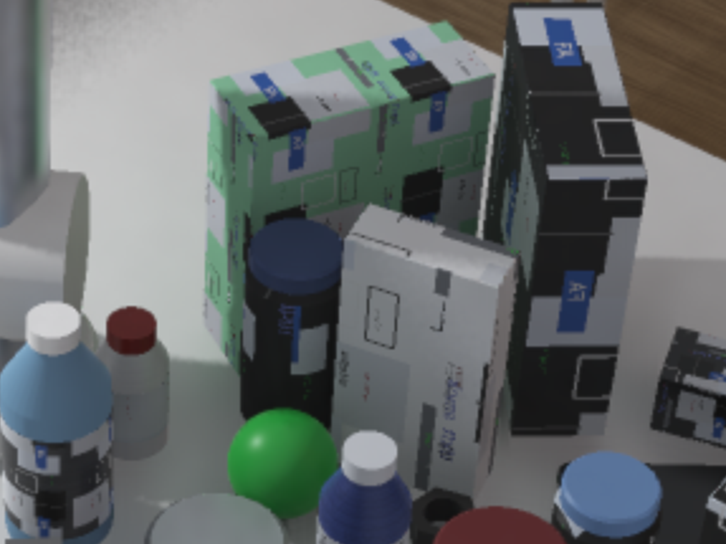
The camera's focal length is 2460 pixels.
> Kindly provide the distance between the jar at (608, 537) and the surface at (522, 388).
A: 0.8 feet
B: 0.6 feet
B
> Kindly provide the distance between the surface at (613, 512) and the surface at (49, 272).
A: 0.6 feet
B: 0.3 feet
C: 1.2 feet
C
> Kindly provide the distance between the surface at (656, 383) and the surface at (400, 302).
A: 0.4 feet
B: 0.8 feet
C: 0.2 feet
D: 0.1 feet
B
> Kindly provide the distance between the surface at (211, 239) and the surface at (557, 438).
A: 1.6 feet
B: 0.8 feet
B
